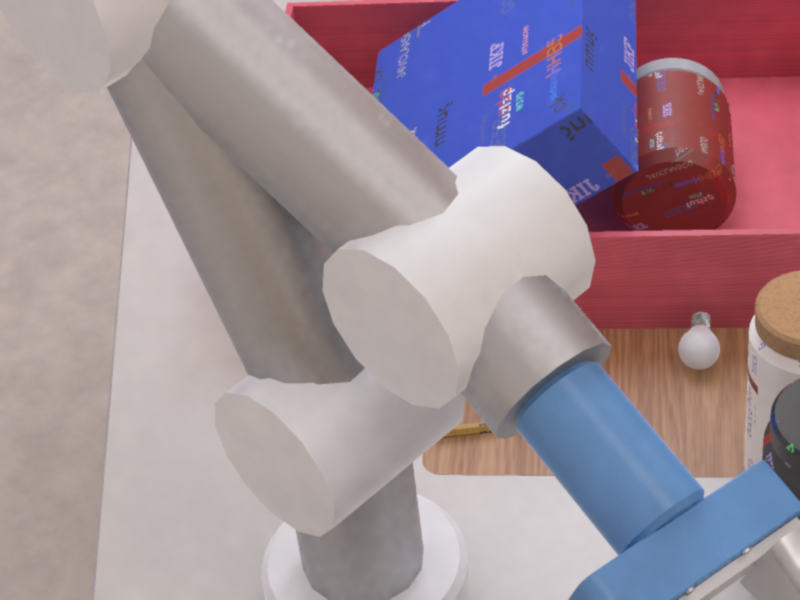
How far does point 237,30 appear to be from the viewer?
2.763 ft

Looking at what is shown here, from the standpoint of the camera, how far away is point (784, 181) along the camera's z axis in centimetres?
128.4

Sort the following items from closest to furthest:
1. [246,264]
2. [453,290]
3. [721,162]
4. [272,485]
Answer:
[453,290], [246,264], [272,485], [721,162]

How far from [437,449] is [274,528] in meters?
0.108

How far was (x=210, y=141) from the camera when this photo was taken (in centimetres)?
86.9

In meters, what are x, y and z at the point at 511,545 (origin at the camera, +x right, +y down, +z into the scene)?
(0.062, 0.136, 1.077)

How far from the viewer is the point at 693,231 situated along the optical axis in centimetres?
114.5

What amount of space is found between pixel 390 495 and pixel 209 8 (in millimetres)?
268

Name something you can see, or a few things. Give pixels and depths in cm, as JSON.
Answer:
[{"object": "bulb", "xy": [699, 343], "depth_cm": 115.0}]

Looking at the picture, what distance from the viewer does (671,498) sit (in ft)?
2.683

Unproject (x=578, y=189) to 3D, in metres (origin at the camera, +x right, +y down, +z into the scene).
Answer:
(0.107, -0.066, 1.160)

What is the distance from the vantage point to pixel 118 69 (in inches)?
33.11

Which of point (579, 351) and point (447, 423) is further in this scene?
point (447, 423)

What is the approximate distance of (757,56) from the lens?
1.360 metres

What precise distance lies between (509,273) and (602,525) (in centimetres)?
11.6

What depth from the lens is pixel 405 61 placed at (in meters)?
1.317

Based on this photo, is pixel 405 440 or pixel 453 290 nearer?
pixel 453 290

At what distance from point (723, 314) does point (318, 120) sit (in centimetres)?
41.9
